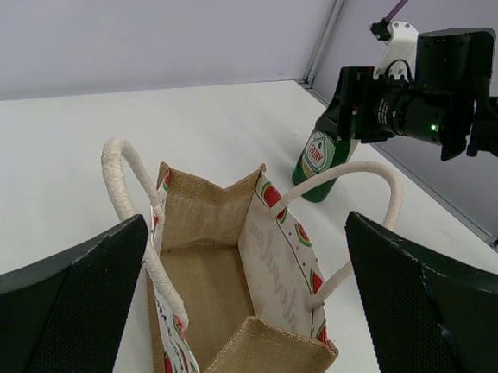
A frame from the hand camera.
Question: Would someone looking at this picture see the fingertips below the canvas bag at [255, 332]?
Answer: No.

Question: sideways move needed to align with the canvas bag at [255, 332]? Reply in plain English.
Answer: The horizontal offset in the image from the tool tip to the canvas bag at [255, 332] is 0.7 centimetres right.

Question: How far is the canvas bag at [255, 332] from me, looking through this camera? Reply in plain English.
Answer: By my estimate, the canvas bag at [255, 332] is 26.0 centimetres from the camera.

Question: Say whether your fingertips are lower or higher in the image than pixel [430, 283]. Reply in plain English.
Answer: The fingertips are higher in the image.

